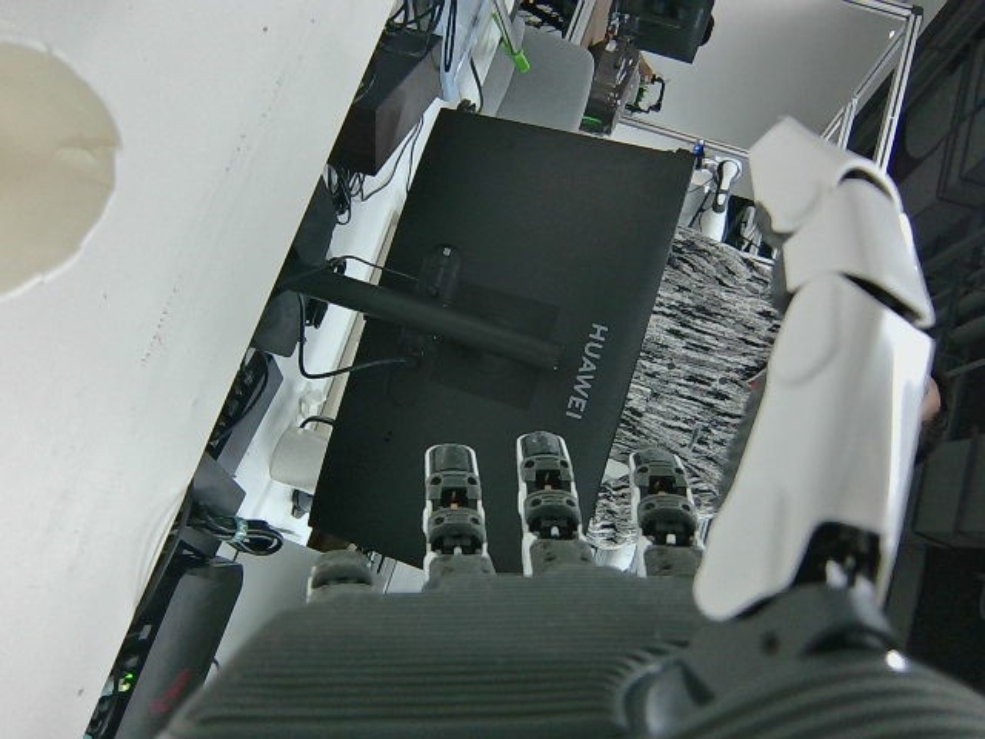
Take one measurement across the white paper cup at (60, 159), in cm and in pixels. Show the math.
Real size ≈ 6.1 cm
Edge pixels: (60, 57), (60, 268)
Size in pixels = 268 - 57 = 211 px
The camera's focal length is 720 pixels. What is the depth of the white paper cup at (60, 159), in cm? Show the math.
Depth = focal length × real size / size in pixels = 720 × 6.1 / 211 = 20.8 cm
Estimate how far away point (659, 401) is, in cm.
137.6
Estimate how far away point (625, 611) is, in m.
0.12
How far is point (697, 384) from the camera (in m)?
1.37
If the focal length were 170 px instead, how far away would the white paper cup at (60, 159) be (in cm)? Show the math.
Depth = focal length × real size / size in pixels = 170 × 6.1 / 211 = 4.9 cm
